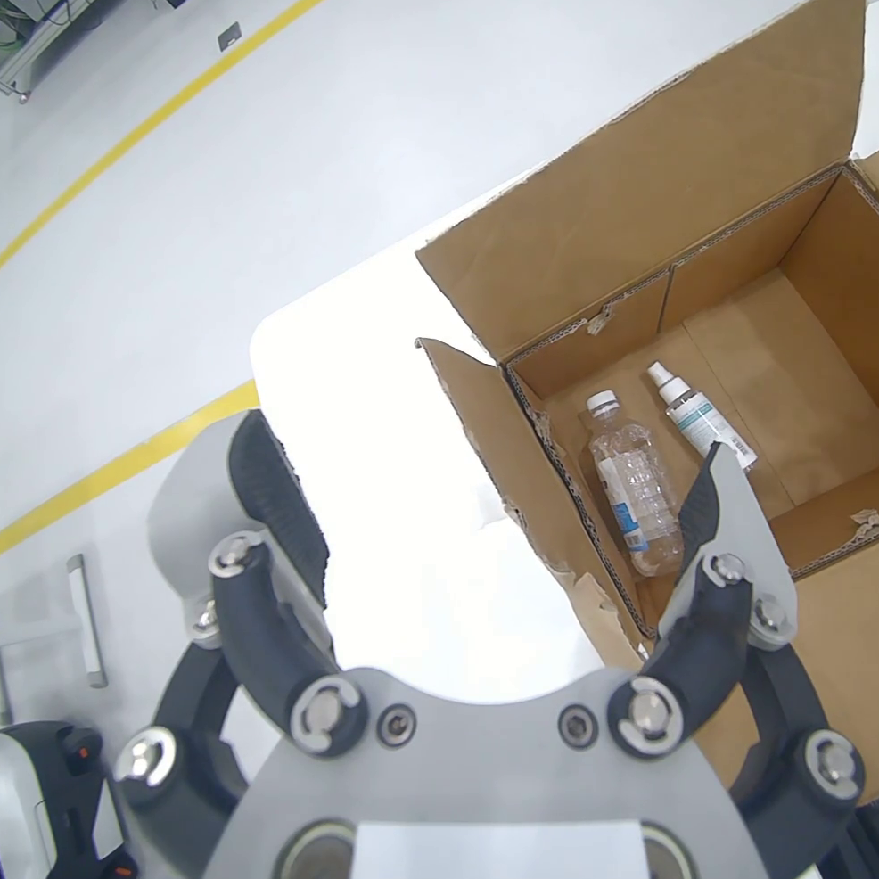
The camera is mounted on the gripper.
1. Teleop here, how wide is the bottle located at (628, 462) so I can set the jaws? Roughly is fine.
0.06 m
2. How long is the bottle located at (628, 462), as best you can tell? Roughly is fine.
0.18 m
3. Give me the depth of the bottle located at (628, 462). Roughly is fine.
0.42 m
